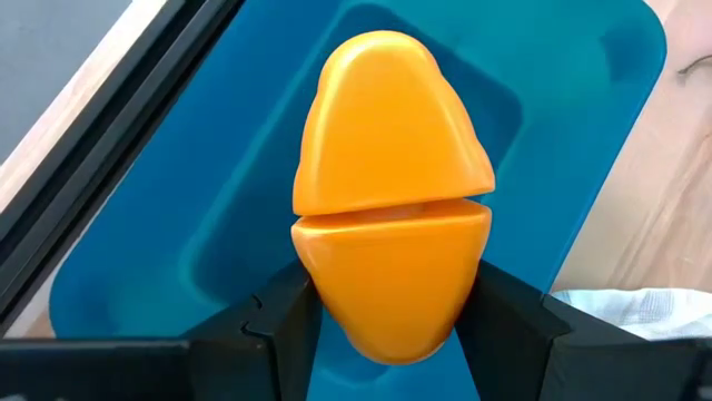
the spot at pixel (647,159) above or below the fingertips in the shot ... above
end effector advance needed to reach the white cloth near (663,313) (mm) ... 48
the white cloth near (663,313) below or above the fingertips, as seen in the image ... below
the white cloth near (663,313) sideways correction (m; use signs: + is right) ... +0.137
